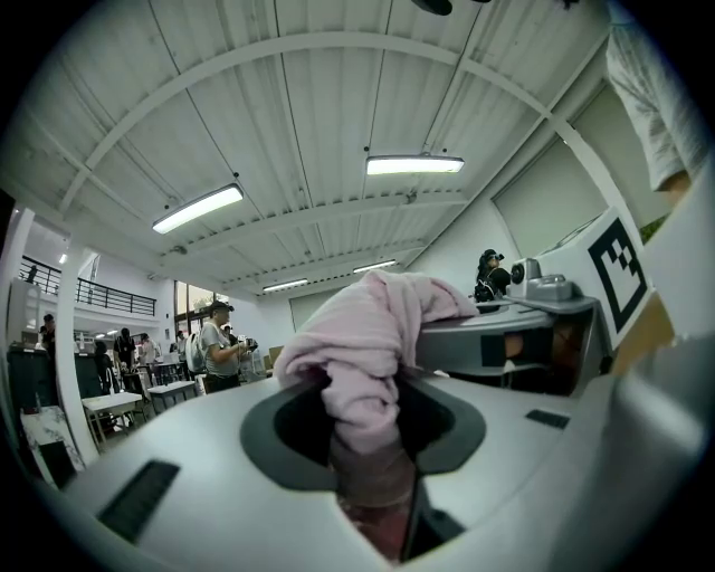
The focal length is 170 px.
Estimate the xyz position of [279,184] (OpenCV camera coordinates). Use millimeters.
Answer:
(-888, -1161, 1690)

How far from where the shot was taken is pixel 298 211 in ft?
7.26

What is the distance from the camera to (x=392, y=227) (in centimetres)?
338.9

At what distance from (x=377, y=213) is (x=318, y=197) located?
112.8cm

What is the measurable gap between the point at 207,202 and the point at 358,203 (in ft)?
6.11

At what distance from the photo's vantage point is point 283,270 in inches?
157.81

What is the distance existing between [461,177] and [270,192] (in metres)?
2.82

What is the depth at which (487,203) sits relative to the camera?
2372 millimetres

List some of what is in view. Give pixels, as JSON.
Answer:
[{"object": "cloth", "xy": [365, 334]}]

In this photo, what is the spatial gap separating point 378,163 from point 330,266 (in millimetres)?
2942

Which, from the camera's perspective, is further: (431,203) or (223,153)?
(431,203)

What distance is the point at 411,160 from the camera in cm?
140.9

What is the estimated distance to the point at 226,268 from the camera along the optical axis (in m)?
3.10

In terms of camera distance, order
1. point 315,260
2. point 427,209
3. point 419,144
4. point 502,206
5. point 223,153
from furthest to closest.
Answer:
1. point 315,260
2. point 427,209
3. point 502,206
4. point 419,144
5. point 223,153

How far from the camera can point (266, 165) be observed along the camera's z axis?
4.575 ft

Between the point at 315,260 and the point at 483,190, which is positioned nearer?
the point at 483,190

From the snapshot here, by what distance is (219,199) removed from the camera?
1242mm

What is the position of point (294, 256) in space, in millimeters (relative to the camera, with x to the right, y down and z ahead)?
(-1352, -616, 3518)
